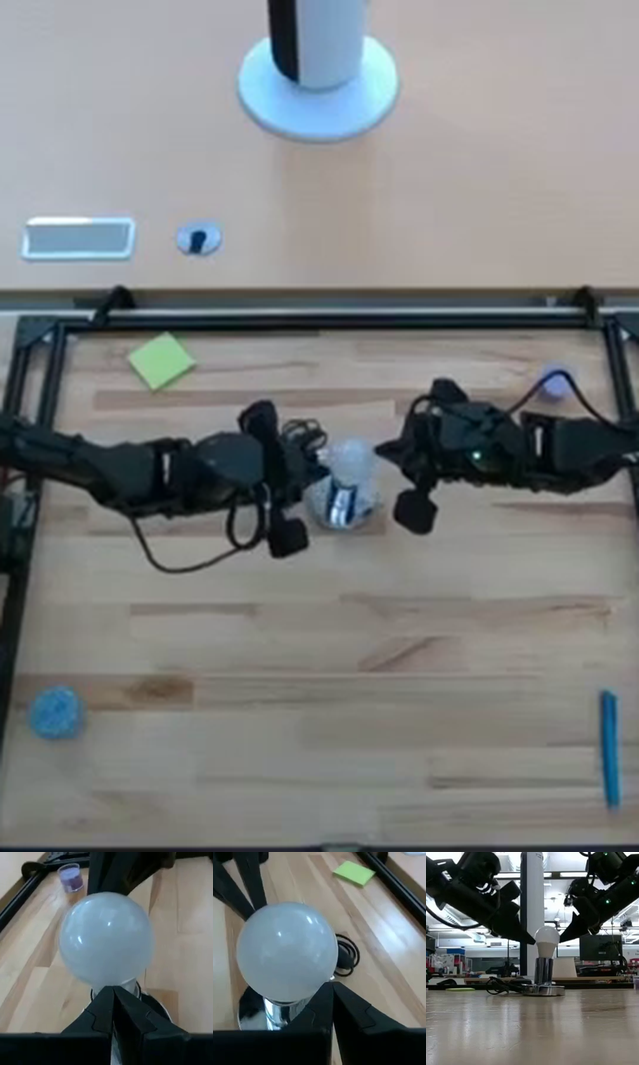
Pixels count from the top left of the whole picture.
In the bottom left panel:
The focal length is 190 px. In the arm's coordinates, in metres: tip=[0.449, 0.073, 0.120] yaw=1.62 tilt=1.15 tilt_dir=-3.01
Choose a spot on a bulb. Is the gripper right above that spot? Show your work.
Bulb: at (105, 937)
Going straight down, the gripper lands at: (128, 1061)
Offset right in the image ~ 0.000 m
Offset up in the image ~ 0.027 m
Image right, in the arm's axes = (cos(yaw), sin(yaw)) = (cos(1.62), sin(1.62)) = (-0.049, 0.999)
Image up, in the arm's axes = (-sin(yaw), cos(yaw)) = (-0.999, -0.049)
Move = offset right * image right + offset up * image up = 0.000 * (-0.049, 0.999) + 0.027 * (-0.999, -0.049) = (-0.027, -0.001) m
Goal = tip + move = (0.449, 0.073) + (-0.027, -0.001) = (0.422, 0.072) m
Distance to move = sqrt((-0.027)**2 + (-0.001)**2) = 0.027 m
Lined up (within 0.02 m)? 0.027 >= 0.02, so no
